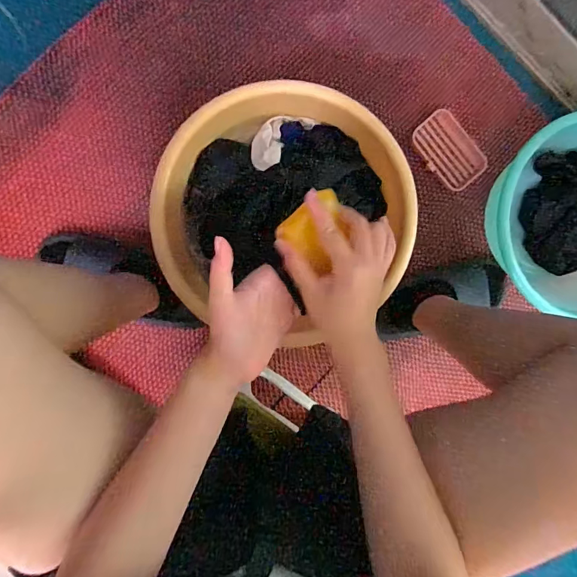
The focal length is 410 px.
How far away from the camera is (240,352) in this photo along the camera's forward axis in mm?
362

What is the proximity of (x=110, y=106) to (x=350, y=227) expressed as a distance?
572 mm

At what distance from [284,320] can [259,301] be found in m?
0.040

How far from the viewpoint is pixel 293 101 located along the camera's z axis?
22.30 inches

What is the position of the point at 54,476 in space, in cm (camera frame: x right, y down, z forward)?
(-18.4, 14.4, 37.0)

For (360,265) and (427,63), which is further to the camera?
(427,63)

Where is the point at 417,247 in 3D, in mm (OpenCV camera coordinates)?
(236, -80, 731)

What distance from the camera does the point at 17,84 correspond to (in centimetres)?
59.9

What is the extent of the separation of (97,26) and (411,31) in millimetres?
541

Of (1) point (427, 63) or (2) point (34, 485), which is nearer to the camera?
(2) point (34, 485)

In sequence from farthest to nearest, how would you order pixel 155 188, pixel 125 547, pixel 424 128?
pixel 424 128
pixel 155 188
pixel 125 547

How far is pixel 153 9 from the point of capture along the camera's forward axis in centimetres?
64.5

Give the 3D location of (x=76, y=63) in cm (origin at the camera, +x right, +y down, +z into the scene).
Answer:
(-33.5, -36.3, 63.2)

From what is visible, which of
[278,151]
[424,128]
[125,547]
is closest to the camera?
[125,547]

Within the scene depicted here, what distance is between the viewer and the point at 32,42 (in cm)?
57.1

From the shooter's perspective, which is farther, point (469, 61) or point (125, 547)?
point (469, 61)

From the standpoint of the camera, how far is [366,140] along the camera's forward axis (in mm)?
586

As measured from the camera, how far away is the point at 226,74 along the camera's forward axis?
2.515 feet

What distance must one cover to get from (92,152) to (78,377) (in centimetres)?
51.1

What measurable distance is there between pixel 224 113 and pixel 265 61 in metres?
0.307

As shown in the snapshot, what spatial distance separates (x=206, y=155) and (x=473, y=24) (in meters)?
0.514

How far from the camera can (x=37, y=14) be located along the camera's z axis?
1.805ft

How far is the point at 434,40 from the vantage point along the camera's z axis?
0.684 metres
